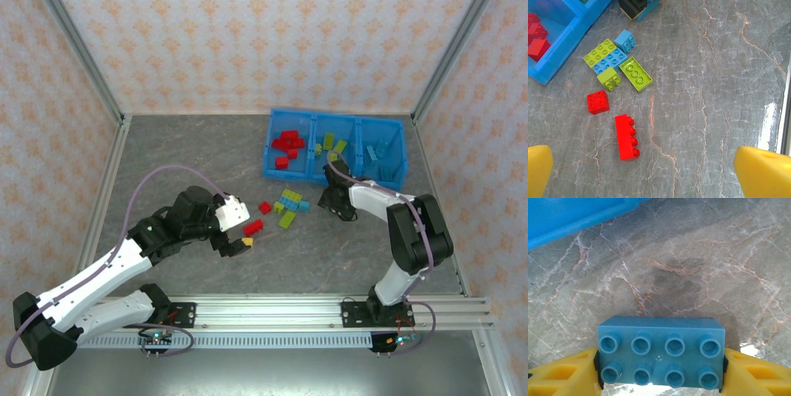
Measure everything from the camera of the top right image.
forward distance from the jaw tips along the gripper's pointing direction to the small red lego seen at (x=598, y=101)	0.195 m
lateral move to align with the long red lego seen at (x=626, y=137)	Left by 0.023 m
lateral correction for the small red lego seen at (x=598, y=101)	Left
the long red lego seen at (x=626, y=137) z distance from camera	0.265 m
